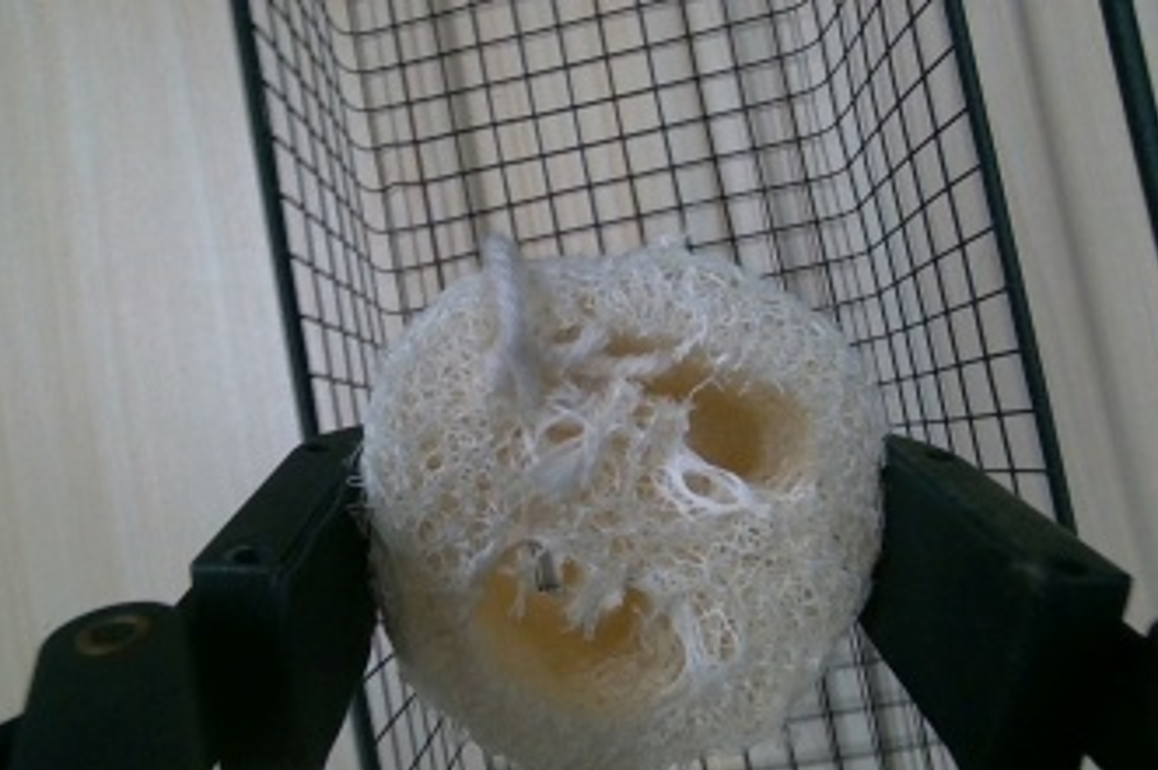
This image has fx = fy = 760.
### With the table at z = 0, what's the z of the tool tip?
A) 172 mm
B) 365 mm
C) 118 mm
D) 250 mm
C) 118 mm

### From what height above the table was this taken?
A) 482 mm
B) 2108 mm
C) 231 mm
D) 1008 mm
C) 231 mm

